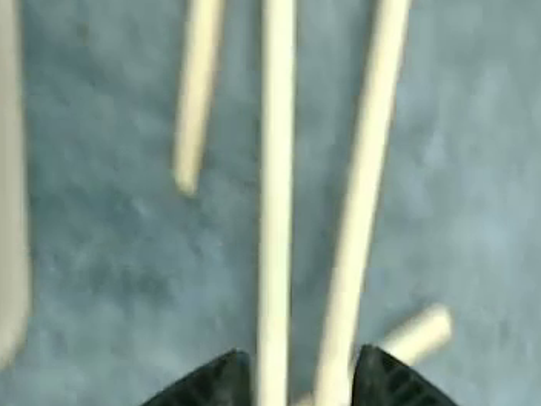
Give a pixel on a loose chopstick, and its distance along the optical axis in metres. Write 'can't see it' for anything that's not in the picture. (417, 334), 0.139 meters
